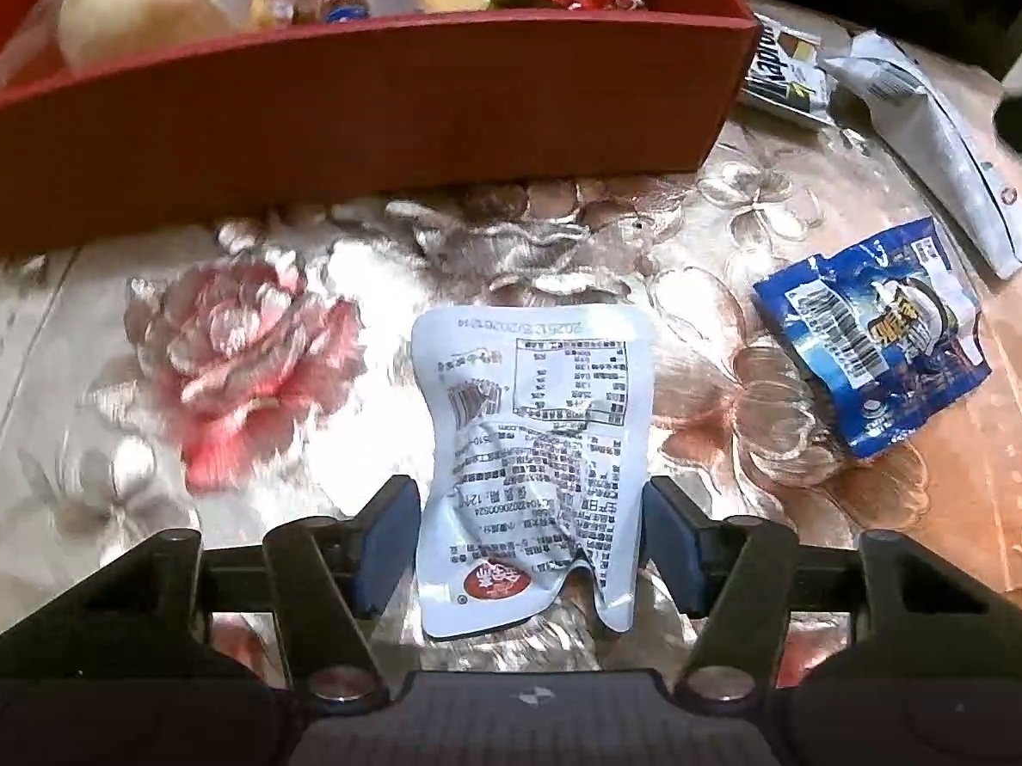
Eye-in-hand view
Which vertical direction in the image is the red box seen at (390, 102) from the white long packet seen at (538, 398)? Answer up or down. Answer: up
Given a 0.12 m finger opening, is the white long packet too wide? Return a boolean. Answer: false
